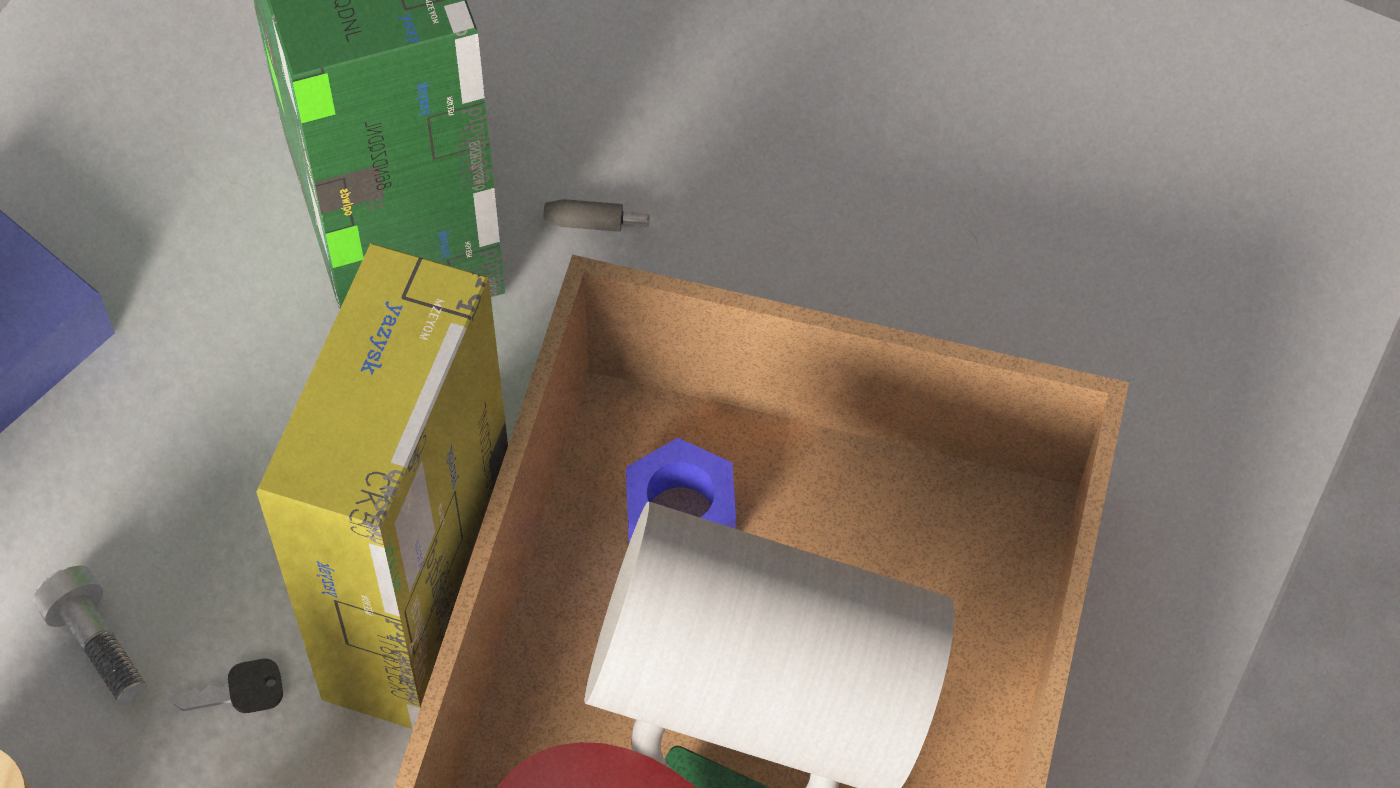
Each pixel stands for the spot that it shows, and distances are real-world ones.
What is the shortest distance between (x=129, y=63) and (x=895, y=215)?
315 millimetres

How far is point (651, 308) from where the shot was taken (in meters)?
0.916

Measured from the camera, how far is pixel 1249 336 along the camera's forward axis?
0.984 meters

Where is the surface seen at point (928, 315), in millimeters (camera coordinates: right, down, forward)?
(88, -30, 987)

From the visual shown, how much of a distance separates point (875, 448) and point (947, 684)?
0.317 feet

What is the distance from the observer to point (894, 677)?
2.597 feet

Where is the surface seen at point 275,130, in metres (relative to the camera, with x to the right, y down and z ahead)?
(-0.169, -0.105, 1.024)

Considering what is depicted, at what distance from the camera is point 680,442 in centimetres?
93.3

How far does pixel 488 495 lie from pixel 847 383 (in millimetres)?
137

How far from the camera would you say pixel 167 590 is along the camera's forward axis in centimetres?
92.8

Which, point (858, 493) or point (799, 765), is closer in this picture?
point (799, 765)

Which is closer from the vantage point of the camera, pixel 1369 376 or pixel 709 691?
pixel 709 691

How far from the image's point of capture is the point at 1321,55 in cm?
104.8

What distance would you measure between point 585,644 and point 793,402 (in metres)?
0.119

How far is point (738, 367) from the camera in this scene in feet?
3.075

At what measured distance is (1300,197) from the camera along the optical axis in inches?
39.95

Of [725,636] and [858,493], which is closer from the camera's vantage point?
[725,636]

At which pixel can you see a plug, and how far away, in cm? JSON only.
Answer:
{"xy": [592, 215], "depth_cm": 99.5}
